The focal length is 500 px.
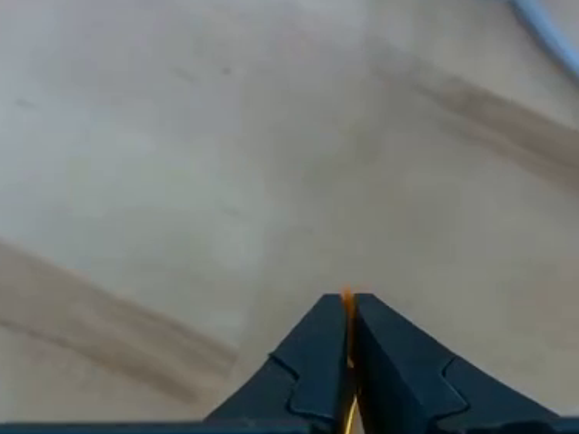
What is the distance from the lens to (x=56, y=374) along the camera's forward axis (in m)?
0.12

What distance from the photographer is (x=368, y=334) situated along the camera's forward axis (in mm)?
86

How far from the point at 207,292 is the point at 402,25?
0.07 m

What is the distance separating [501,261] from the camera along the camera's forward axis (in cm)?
11.3

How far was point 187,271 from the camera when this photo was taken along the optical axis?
11.5 centimetres

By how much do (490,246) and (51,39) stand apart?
111 mm

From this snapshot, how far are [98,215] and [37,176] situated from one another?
17 mm

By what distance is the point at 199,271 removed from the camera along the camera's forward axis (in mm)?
115

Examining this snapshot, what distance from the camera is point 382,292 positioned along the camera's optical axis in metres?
0.11

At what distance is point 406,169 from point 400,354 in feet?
0.17

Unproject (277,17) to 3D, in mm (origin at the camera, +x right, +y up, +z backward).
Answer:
(-3, 45, -114)

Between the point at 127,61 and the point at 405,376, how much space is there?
0.09 metres

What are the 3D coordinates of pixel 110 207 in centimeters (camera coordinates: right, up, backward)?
(-4.1, 0.2, -11.7)

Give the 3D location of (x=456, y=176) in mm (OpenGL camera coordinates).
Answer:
(38, 9, -113)

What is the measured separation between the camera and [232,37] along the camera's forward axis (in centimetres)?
11.5

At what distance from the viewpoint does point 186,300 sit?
4.55 inches

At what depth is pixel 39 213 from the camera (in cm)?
11.8

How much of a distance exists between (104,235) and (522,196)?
96 millimetres
